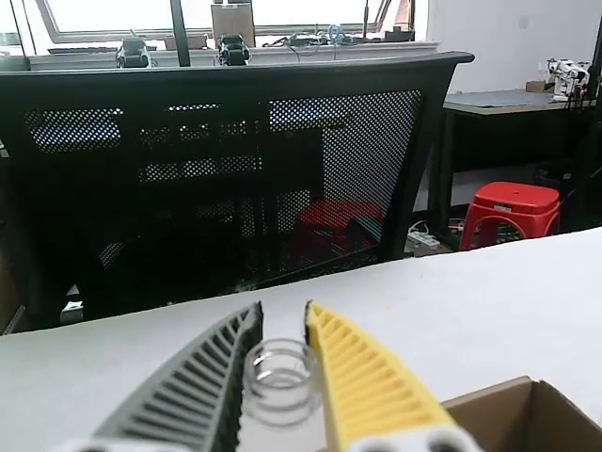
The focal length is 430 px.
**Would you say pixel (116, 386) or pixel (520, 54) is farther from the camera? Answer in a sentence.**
That's pixel (520, 54).

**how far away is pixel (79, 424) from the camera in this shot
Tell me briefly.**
Roughly 0.216 m.

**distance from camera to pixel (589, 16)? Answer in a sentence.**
That's 2.017 m.

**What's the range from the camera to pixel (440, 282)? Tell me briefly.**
Close to 0.326 m.

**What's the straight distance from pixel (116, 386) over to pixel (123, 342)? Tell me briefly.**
roughly 0.032 m

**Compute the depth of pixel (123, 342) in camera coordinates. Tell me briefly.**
About 0.262 m from the camera.

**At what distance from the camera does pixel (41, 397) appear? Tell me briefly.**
Close to 0.228 m.

